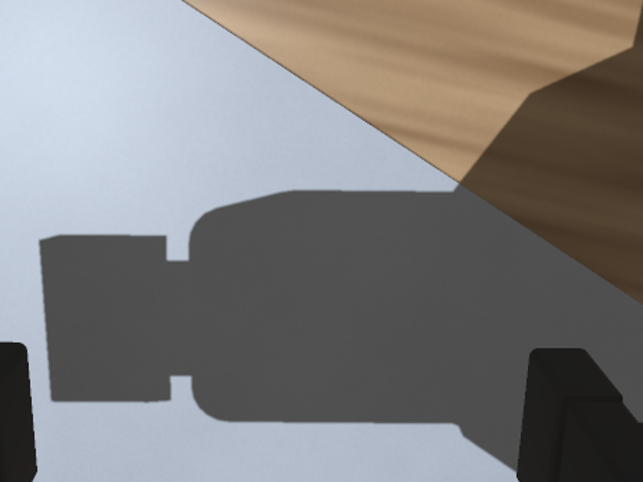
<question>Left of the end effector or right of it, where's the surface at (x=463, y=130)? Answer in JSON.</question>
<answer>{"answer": "right"}</answer>
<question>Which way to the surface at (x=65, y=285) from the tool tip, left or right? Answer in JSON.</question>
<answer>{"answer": "left"}</answer>
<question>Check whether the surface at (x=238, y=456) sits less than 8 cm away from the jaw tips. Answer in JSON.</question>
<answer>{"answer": true}</answer>
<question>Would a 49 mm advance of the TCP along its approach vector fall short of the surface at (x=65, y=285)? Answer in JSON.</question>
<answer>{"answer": false}</answer>
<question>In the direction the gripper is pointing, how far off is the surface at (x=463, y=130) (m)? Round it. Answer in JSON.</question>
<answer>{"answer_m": 0.03}</answer>
